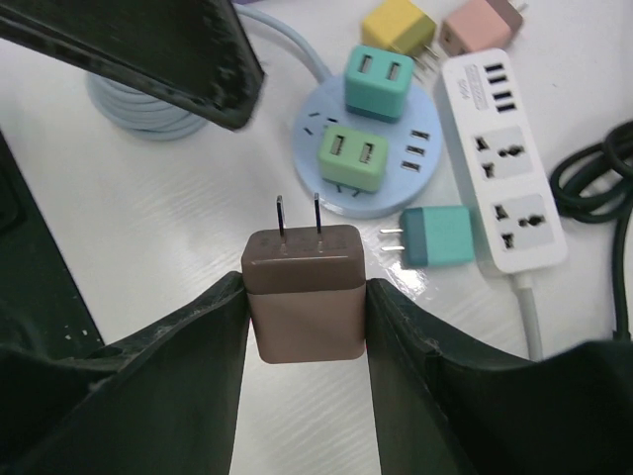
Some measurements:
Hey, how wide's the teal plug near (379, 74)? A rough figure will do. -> 0.04m.
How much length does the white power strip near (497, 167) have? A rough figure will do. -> 0.16m.
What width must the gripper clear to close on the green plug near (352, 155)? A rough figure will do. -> 0.04m.
